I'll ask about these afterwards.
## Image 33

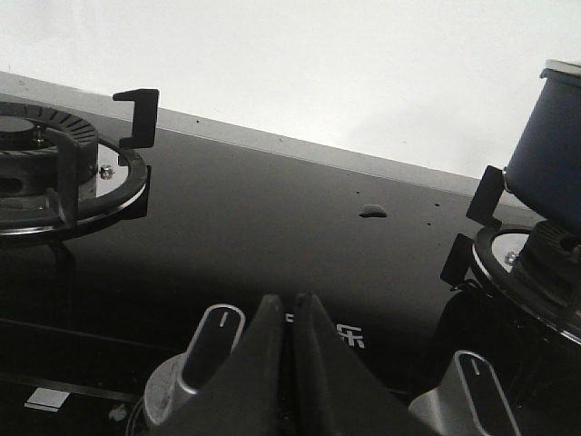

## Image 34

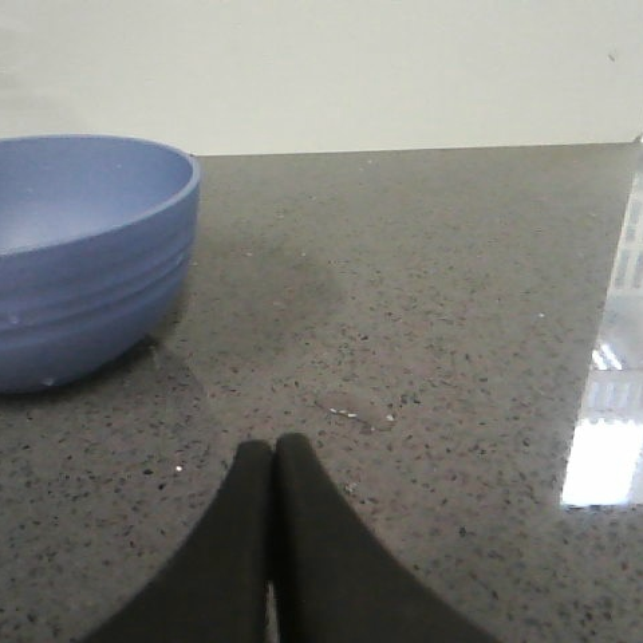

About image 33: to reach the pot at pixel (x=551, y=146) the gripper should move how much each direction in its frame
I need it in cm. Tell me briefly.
You'd move 17.2 cm right, 0.1 cm up and 18.7 cm forward.
